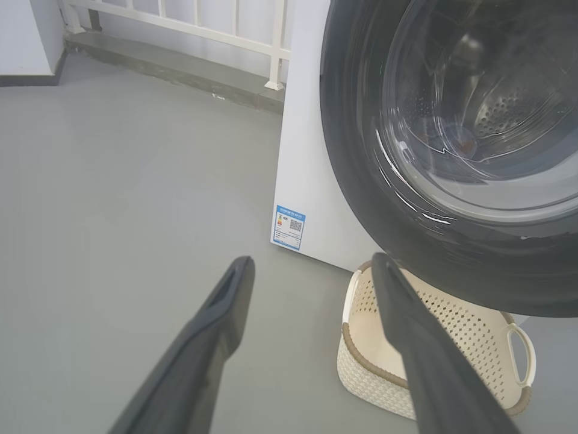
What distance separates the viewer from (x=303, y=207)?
579 mm

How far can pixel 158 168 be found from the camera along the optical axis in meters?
0.863

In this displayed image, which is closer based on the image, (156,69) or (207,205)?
(207,205)

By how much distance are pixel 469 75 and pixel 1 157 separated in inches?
43.62

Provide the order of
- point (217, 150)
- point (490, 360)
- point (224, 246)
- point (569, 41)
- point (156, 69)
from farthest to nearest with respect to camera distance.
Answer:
point (156, 69) → point (217, 150) → point (224, 246) → point (490, 360) → point (569, 41)

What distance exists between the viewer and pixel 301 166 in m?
0.525

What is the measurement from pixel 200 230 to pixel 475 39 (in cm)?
62.4

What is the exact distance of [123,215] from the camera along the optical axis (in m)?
0.710

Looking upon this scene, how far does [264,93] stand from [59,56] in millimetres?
886

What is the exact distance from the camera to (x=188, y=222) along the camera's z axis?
0.717 meters

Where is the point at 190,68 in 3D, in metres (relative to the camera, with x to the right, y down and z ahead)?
(-0.429, -0.649, 1.313)

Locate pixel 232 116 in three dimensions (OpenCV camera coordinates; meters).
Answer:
(-0.226, -0.403, 1.200)

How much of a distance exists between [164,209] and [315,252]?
38.0 cm

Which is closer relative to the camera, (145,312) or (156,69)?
(145,312)

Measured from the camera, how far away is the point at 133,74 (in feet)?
4.670

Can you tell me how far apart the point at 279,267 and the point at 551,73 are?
0.557m

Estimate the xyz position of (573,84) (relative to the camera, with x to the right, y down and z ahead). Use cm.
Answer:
(36.2, -17.0, 32.3)

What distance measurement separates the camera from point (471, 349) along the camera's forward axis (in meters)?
0.504

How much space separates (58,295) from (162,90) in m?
1.040

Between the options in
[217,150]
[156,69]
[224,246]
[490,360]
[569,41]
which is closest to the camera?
[569,41]

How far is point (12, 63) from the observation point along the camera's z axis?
3.603 ft

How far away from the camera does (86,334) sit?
0.499 meters

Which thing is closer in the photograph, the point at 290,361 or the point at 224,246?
the point at 290,361
